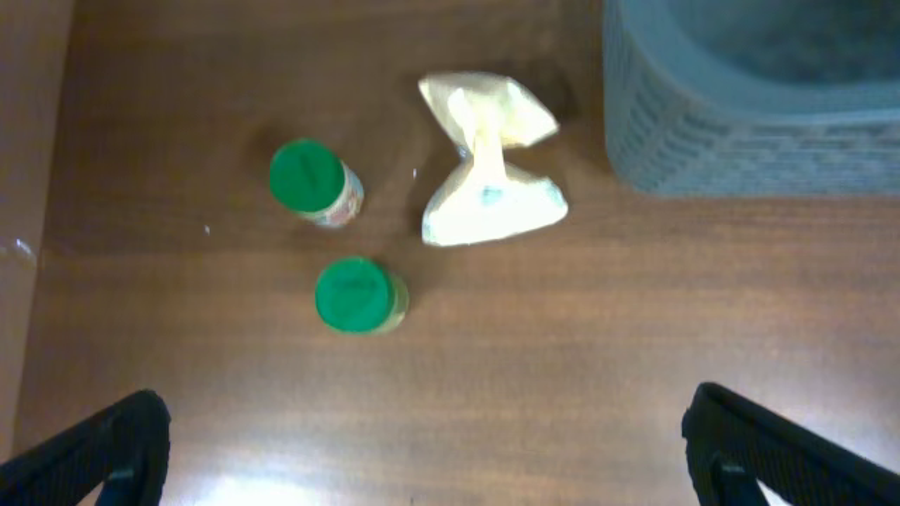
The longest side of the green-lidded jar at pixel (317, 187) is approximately 9.6 centimeters.
